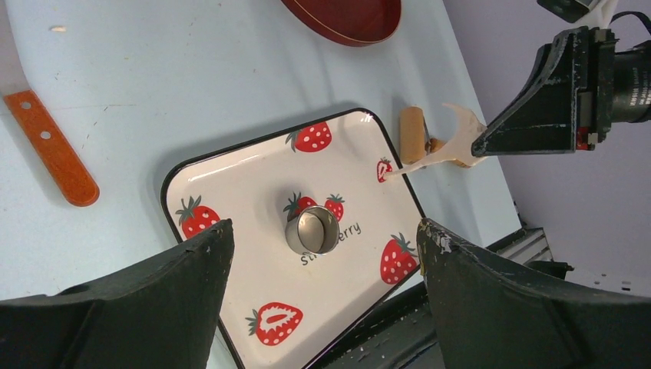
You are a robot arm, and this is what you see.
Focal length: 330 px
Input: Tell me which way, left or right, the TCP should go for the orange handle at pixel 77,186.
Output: Left.
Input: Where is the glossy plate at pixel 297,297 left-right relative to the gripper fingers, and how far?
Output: Left by 35 mm.
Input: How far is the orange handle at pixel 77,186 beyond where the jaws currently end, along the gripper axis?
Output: 108 mm.
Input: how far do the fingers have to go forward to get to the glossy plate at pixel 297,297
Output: 71 mm.
